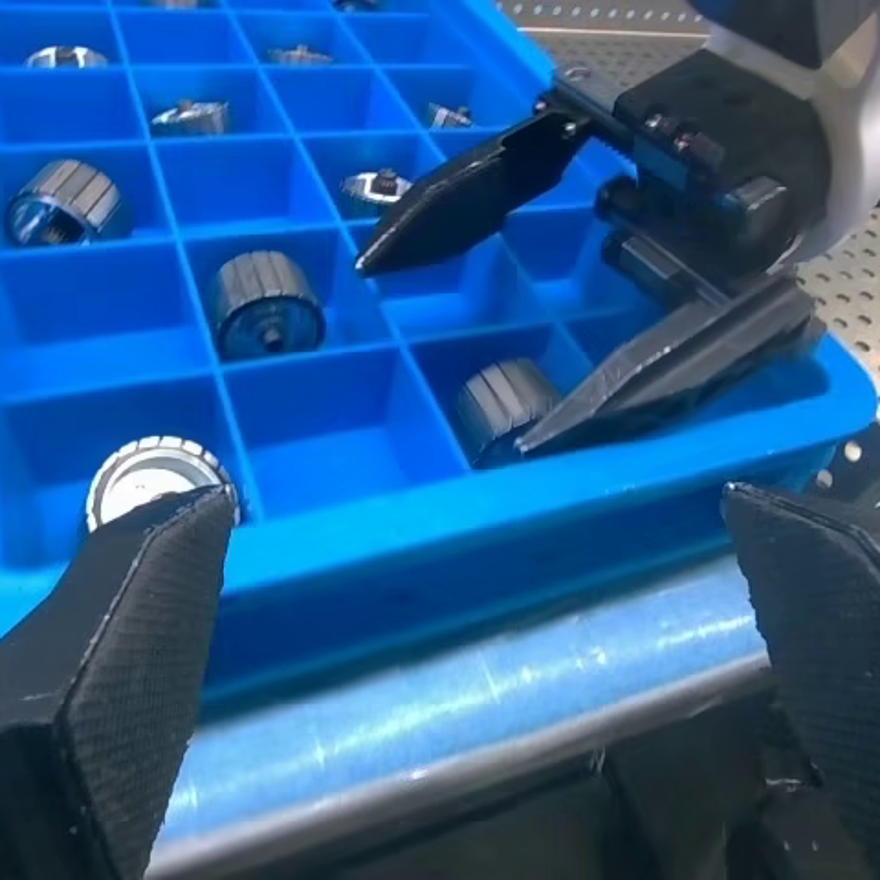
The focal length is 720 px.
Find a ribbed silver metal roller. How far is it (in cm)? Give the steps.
Position in the image: (72, 206)
Edge pixels: (8, 205), (122, 198)
Size in the image = sqrt((122 - 8)^2 + (205 - 198)^2) = 114 px
Physical size: about 3.6 cm
Depth = focal length * physical size / size in the image = 720 * 3.6 / 114 = 22.7 cm
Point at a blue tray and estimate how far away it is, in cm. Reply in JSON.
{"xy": [52, 356], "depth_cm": 22.9}
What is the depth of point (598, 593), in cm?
21.4
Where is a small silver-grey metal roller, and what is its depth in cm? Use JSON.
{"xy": [506, 395], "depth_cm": 21.5}
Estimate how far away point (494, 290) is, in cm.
26.0
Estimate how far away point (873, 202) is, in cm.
17.5
